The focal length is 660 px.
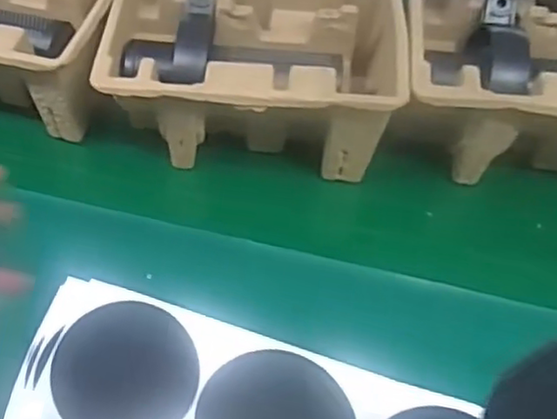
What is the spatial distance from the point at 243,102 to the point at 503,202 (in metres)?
0.232

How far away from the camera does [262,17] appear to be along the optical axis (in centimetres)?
56.1

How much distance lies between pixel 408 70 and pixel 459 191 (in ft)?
0.412

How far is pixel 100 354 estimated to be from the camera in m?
0.424

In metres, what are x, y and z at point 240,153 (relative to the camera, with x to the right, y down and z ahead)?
(-0.037, -0.049, 0.585)

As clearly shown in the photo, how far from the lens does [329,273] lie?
51.6cm

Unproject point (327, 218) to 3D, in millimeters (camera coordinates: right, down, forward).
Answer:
(38, 7, 598)

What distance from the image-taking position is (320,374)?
425 mm

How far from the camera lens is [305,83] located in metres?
0.483

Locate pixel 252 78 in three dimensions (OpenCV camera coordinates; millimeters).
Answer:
(-22, -95, 481)

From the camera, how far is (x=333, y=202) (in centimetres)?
58.9

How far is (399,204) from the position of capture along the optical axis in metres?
0.581

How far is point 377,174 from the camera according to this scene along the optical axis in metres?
0.571

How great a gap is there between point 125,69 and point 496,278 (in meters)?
0.349

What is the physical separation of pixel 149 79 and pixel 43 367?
0.217 meters

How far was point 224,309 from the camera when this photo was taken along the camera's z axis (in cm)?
52.0
